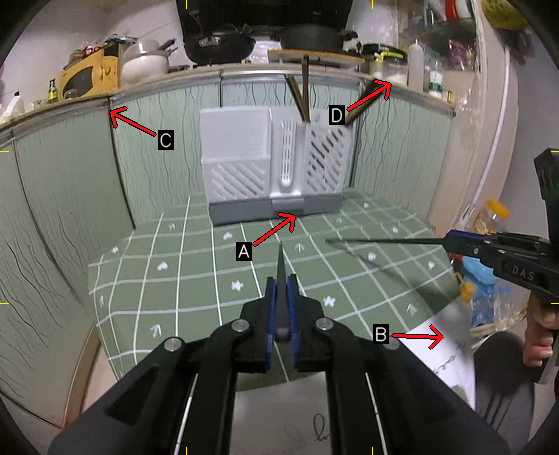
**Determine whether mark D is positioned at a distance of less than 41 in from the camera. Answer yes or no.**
Yes

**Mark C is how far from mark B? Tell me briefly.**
Close to 41.3 in.

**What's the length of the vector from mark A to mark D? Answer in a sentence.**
My estimate is 23.5 in.

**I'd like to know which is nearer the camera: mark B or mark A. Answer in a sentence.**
Mark B is in front.

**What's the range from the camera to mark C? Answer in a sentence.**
Mark C sits about 20.6 in away.

